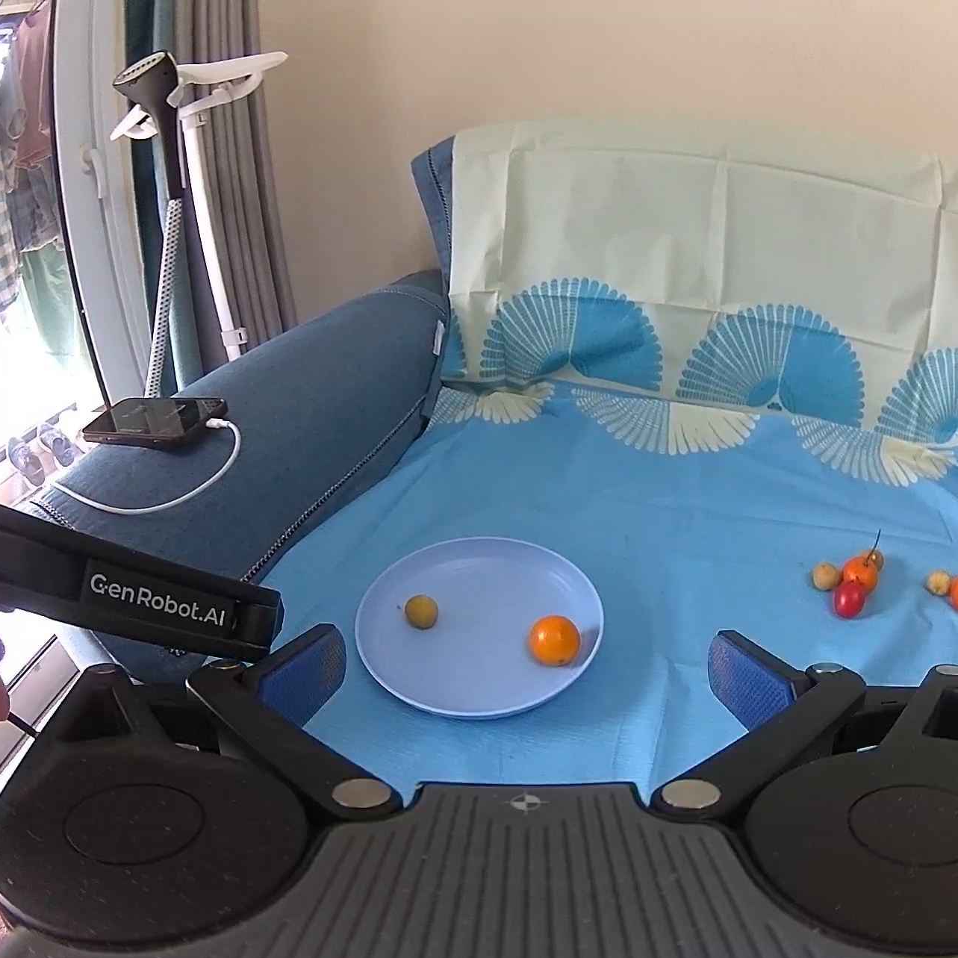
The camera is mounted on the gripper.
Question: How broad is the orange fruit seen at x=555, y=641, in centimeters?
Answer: 3.8 cm wide.

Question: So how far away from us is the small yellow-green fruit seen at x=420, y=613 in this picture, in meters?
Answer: Its depth is about 0.427 m.

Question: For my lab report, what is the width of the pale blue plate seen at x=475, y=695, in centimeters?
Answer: Just about 18.8 cm.

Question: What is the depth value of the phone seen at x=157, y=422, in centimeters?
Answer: It's roughly 40.5 cm from the lens.

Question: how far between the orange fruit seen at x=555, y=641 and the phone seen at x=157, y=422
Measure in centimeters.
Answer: I'd say 37.9 cm.

